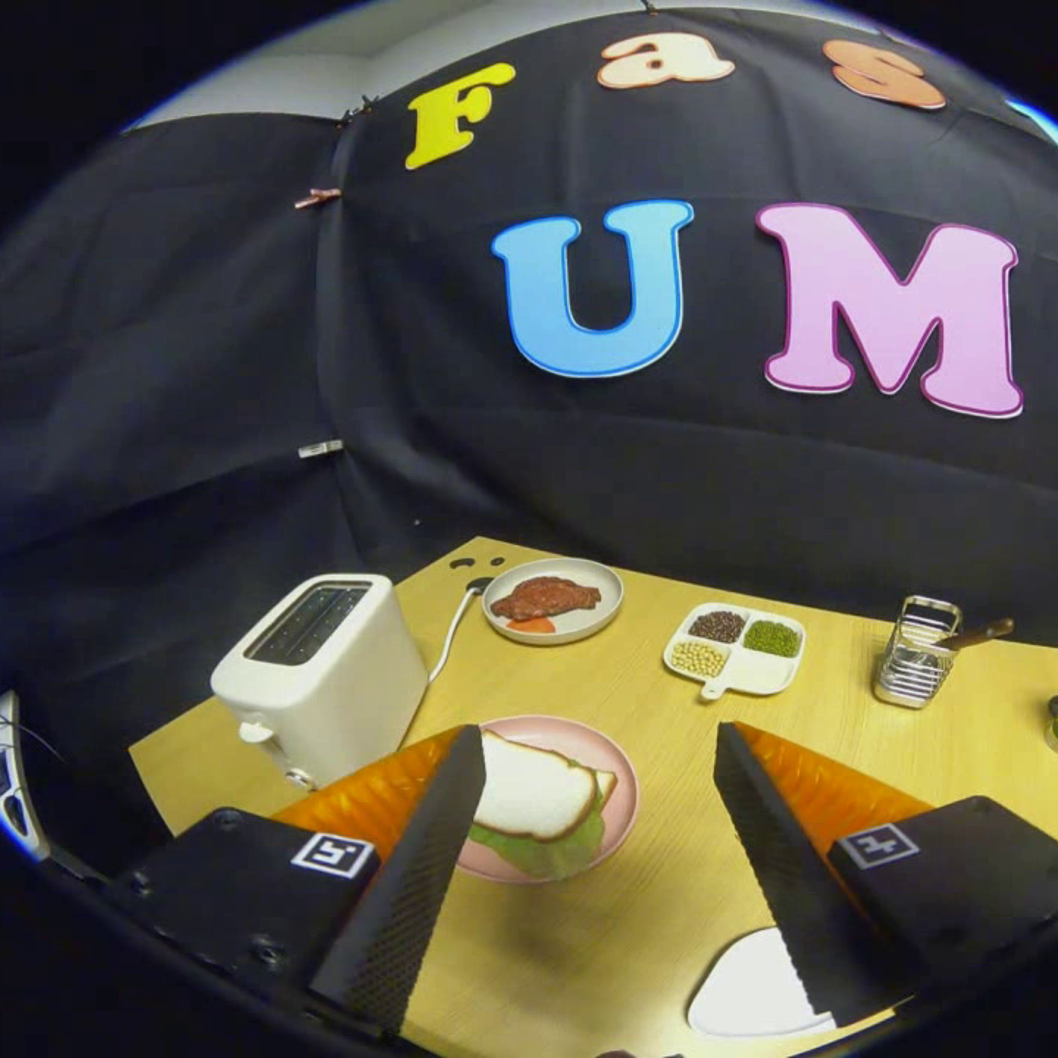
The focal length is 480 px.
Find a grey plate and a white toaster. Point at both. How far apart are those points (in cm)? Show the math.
Grey plate: at (597, 610), depth ~ 65.4 cm
White toaster: at (322, 676), depth ~ 32.2 cm
Difference in the image plane ~ 21.5 cm
Depth difference = 65.4 - 32.2 = 33.2 cm
Total distance = sqrt(difference in the image plane**2 + depth difference**2) = sqrt(21.5**2 + 33.2**2) = 39.6 cm
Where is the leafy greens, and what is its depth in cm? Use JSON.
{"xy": [545, 850], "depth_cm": 29.6}
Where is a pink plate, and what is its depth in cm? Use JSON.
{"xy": [622, 816], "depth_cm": 33.6}
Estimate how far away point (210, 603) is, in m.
0.73
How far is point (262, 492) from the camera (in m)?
0.81
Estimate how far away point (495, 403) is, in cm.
77.5
